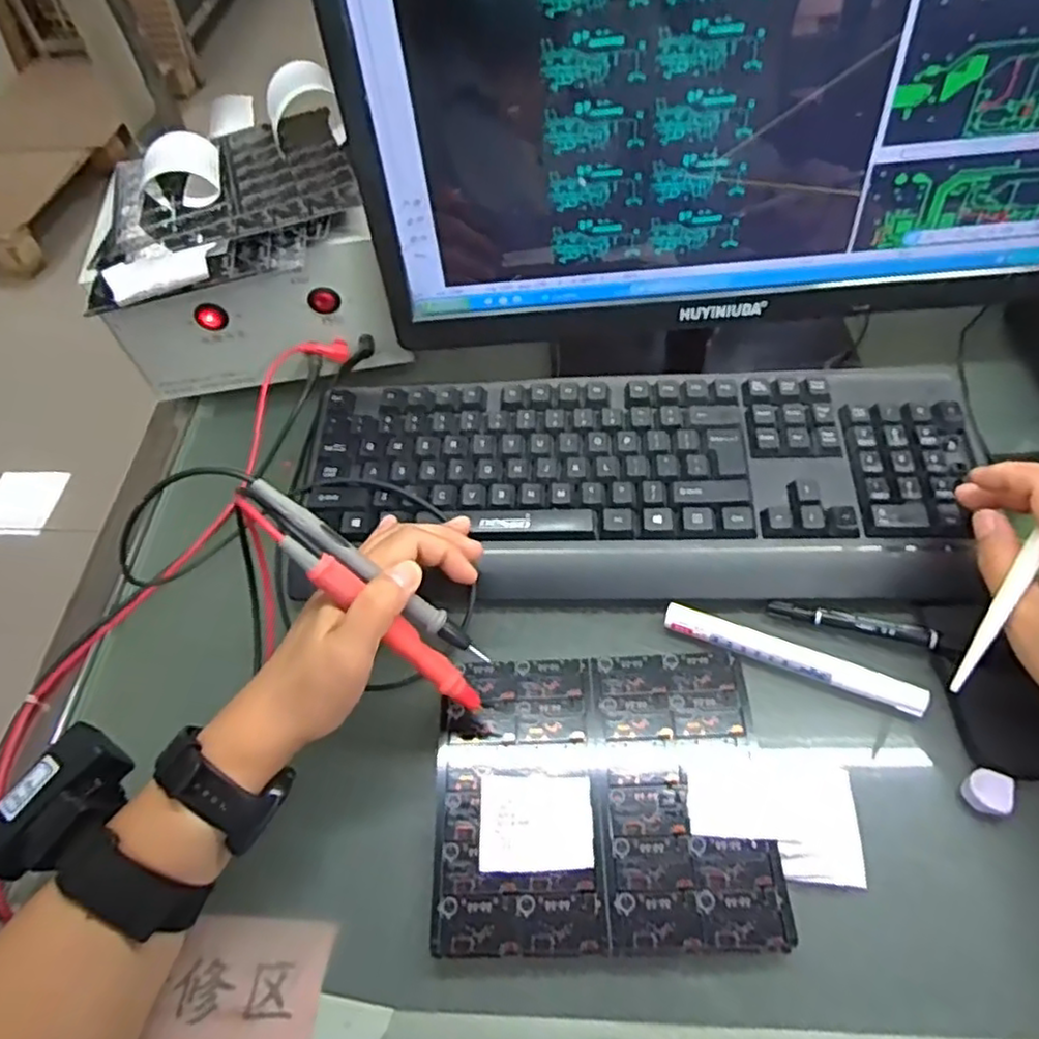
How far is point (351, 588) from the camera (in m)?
0.335
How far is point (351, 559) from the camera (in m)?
0.338
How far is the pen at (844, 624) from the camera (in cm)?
41.3
